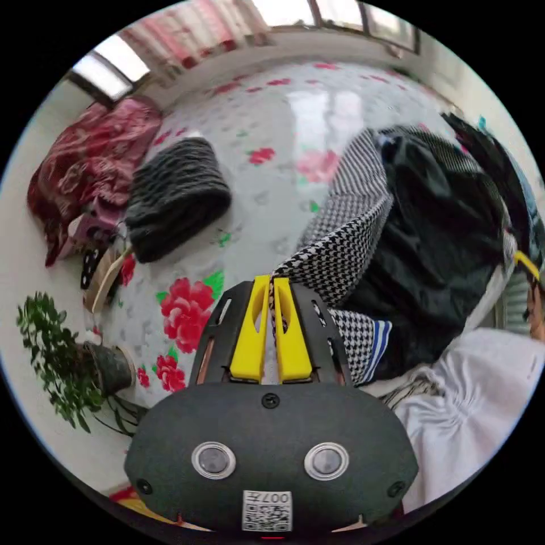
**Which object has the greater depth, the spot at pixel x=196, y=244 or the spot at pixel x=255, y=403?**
the spot at pixel x=196, y=244

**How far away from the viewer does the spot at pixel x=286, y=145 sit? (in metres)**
0.429 m

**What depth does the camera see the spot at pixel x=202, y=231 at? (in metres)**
0.440 m

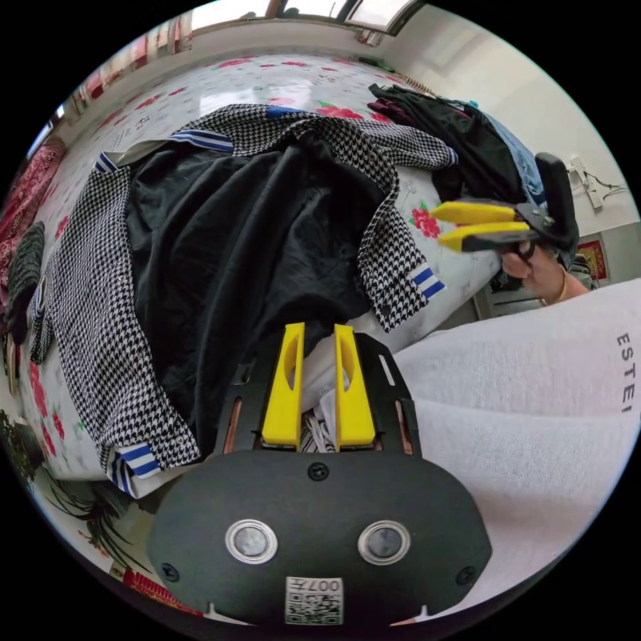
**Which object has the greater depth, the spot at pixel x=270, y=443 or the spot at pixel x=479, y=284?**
the spot at pixel x=479, y=284

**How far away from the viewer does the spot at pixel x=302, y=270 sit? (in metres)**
0.243 m

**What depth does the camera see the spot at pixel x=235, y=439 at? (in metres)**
0.058 m

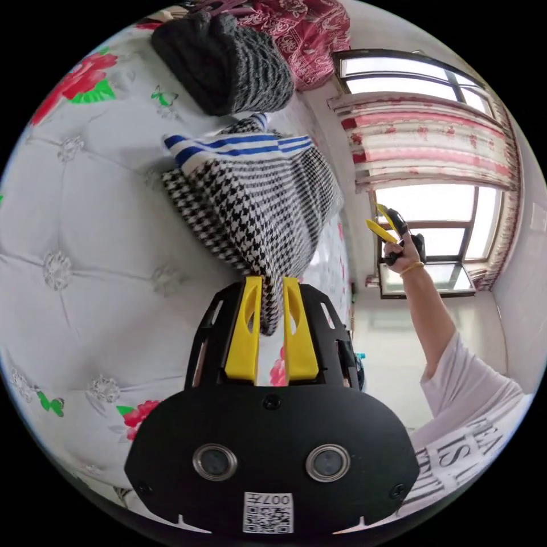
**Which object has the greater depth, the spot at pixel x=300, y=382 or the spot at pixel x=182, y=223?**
the spot at pixel x=182, y=223

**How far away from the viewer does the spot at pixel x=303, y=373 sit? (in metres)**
0.061 m

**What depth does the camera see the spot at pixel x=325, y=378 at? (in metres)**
0.059 m

